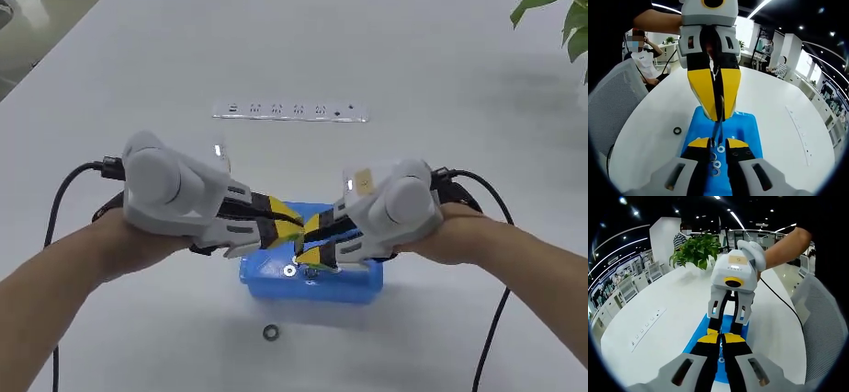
What's the z-distance of point (711, 44) from the camera? No need to be exact.

Its depth is about 10 cm.

Depth ordering question: point (769, 131) in front of point (665, 36) relative to the camera?

Yes

From where this photo was taken, how far away is the blue container at pixel (745, 126)? No need to be exact.

That's 18 cm.

Now determine: point (658, 115) or point (766, 105), which is farther from the camera?

Point (766, 105) is deeper.

Judging by depth only, is point (652, 136) nearer to the viewer than point (763, 61)?

Yes

